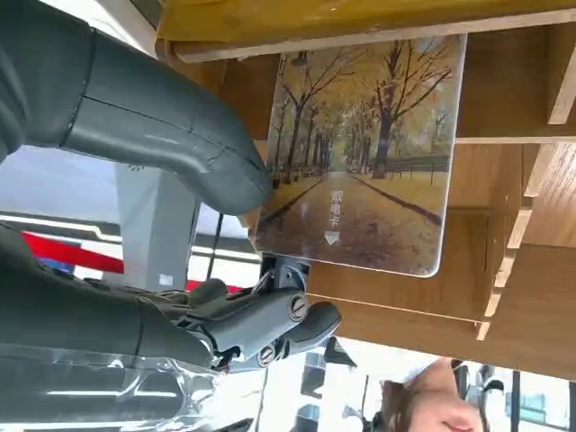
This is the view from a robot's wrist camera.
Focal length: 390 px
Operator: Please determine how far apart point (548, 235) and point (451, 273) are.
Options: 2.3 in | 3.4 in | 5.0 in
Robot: 2.3 in
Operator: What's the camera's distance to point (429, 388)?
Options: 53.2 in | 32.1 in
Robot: 32.1 in
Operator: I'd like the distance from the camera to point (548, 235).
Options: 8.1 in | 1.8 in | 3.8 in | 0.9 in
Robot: 8.1 in
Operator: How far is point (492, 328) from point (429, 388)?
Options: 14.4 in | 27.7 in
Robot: 27.7 in
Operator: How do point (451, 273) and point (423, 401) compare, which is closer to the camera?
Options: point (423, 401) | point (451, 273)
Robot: point (451, 273)
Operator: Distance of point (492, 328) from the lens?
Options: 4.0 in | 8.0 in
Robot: 8.0 in
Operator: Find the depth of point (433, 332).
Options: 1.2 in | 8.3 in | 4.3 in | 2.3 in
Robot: 8.3 in
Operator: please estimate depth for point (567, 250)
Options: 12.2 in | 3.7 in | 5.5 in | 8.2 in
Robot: 8.2 in
